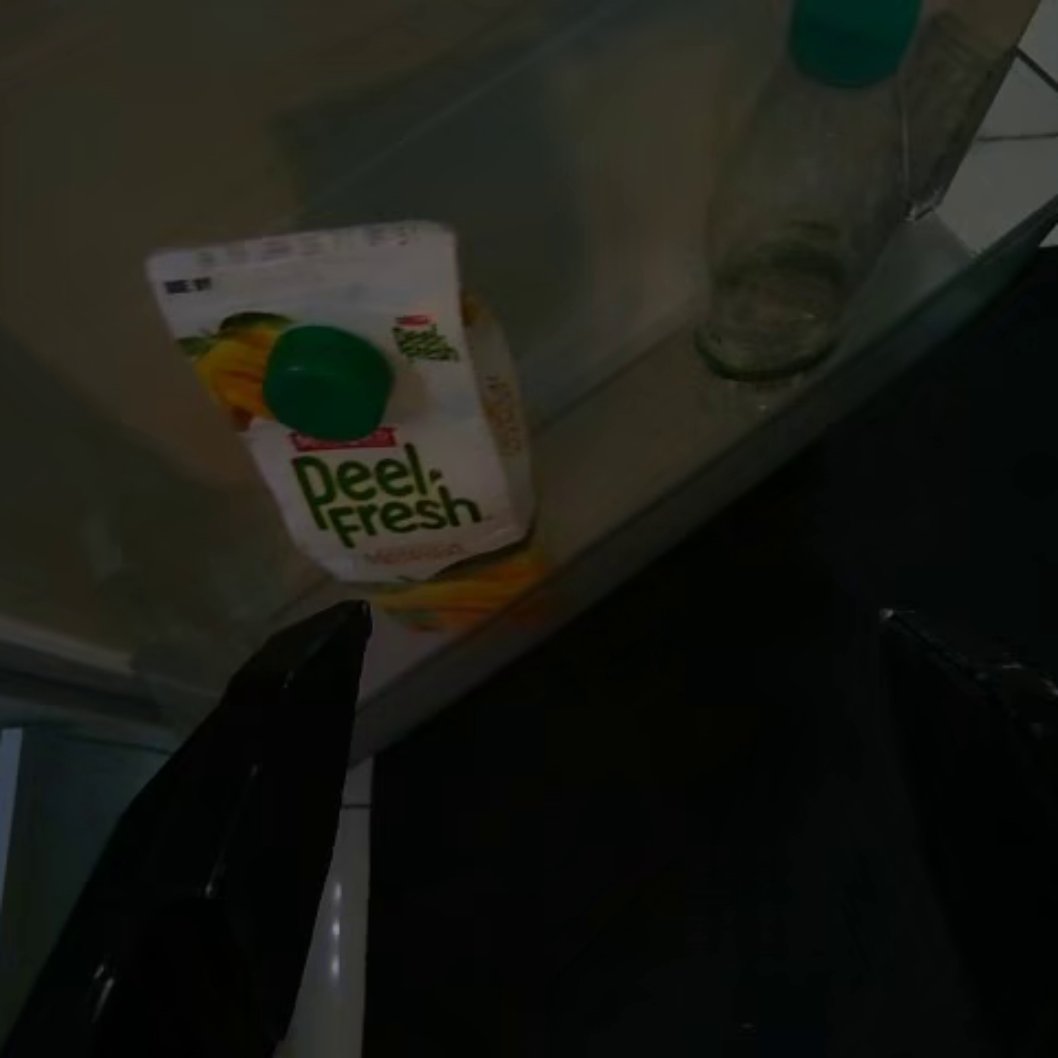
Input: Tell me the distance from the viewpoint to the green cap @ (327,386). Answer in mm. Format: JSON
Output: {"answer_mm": 148}
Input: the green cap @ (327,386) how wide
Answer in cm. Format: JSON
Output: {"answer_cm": 2.0}
